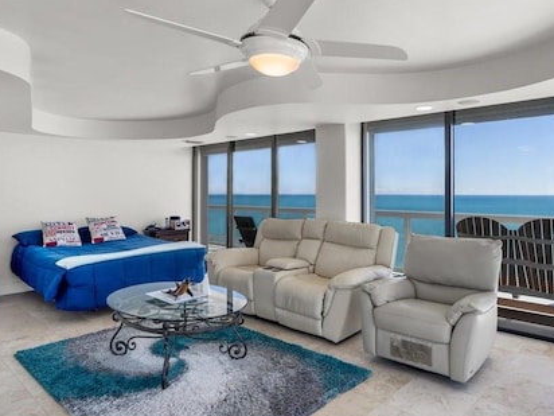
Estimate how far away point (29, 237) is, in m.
5.328
